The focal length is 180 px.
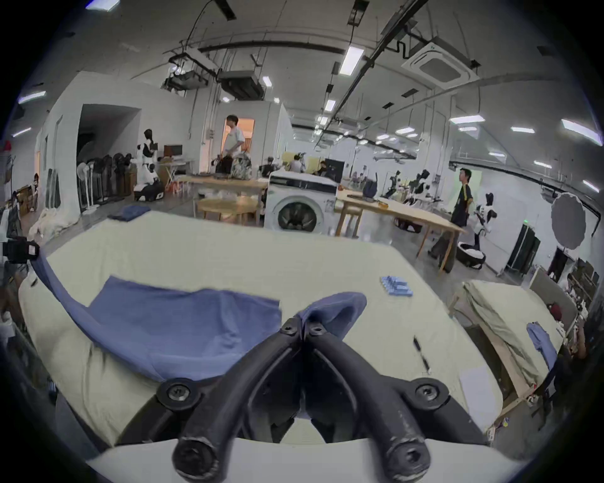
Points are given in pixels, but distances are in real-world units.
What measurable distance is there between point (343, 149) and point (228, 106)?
5.291m

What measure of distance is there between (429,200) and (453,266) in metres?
1.755

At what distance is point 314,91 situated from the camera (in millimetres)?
6513

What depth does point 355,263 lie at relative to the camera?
853mm

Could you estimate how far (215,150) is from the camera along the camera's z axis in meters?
5.601

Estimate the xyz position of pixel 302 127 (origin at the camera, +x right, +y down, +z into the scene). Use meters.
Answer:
(0.026, -5.472, 7.500)

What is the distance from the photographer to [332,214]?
1.602 metres

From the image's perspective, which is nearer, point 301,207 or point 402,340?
point 402,340

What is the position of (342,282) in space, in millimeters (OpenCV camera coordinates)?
(160, 164, 689)

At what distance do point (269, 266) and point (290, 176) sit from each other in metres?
1.015

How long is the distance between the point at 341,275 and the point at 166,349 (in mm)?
677

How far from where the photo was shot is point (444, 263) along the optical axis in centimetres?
191.6

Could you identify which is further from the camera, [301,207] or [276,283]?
[301,207]

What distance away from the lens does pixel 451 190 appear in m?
3.858

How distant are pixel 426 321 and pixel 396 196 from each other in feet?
21.958

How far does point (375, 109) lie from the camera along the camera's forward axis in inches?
274.57

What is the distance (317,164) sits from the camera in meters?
7.128

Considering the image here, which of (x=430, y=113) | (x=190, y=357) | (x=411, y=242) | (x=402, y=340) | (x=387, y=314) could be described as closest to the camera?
(x=190, y=357)

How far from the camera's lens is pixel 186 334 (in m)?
0.361

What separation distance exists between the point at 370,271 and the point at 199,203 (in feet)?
6.158

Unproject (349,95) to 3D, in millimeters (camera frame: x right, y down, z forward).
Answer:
(1594, -4905, 4573)

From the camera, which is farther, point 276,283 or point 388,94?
point 388,94

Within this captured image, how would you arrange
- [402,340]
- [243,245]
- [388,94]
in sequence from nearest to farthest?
[402,340], [243,245], [388,94]
